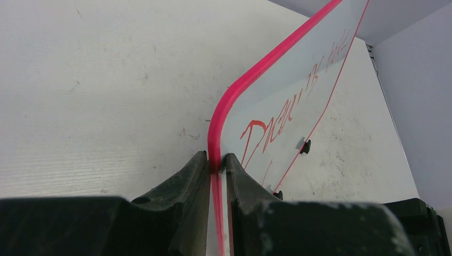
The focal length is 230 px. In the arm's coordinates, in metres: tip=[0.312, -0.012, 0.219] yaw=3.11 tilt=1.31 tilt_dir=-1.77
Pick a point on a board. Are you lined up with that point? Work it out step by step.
Board: at (268, 112)
Spot straight below the gripper: (143, 191)
Gap right in the image ≈ 0.043 m
Gap up in the image ≈ 0.041 m
Image right, in the arm's axes = (cos(yaw), sin(yaw)) = (cos(3.11), sin(3.11)) = (-1.000, 0.032)
Image up, in the arm's axes = (-sin(yaw), cos(yaw)) = (-0.032, -1.000)
Move = gap right * image right + gap up * image up = 0.043 * (-1.000, 0.032) + 0.041 * (-0.032, -1.000) = (-0.044, -0.040) m
Goal = tip + move = (0.312, -0.012) + (-0.044, -0.040) = (0.268, -0.052) m
Distance to move = sqrt((-0.044)^2 + (-0.040)^2) = 0.059 m
Lined up (within 0.02 m)? 0.059 >= 0.02, so no
